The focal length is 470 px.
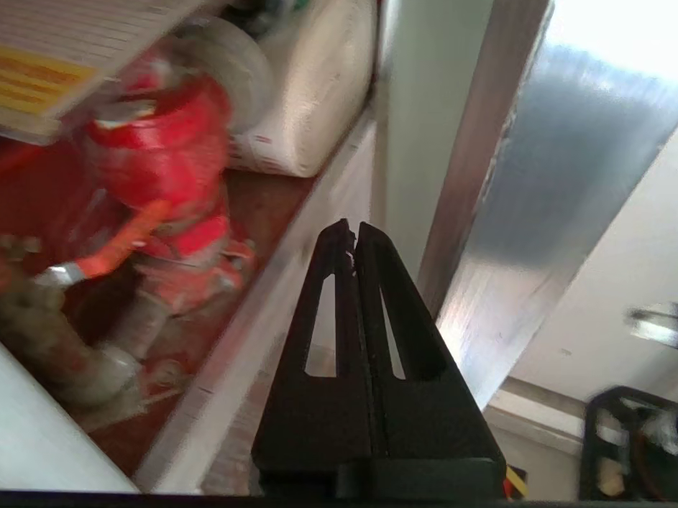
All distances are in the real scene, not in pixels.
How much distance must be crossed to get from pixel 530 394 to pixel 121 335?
1.355 m

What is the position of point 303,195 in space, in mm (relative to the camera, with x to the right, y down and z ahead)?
(-38, -62, 498)

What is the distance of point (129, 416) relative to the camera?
1.110ft

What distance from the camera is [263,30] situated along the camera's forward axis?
0.401 metres

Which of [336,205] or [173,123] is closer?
[173,123]

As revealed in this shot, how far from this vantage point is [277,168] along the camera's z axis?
477 mm

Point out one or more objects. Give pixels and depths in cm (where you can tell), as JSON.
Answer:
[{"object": "inspection card", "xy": [16, 50]}, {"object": "white hose", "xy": [310, 88], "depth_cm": 45.3}, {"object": "red valve", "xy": [166, 174], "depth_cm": 29.2}]

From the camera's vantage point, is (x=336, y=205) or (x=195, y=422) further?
(x=336, y=205)

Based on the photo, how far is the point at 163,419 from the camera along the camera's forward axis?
342 mm

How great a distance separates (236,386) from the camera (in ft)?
1.241

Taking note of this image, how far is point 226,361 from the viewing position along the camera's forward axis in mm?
365

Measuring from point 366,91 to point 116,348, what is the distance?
16.54 inches

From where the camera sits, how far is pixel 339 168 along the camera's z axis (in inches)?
20.59

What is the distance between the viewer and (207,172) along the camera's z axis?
1.032ft

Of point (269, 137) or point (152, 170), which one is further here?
point (269, 137)

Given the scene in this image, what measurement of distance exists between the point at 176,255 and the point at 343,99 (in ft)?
0.931

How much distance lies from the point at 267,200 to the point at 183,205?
175mm

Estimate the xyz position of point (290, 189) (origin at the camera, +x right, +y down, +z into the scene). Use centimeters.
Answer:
(-5.3, -7.0, 50.3)
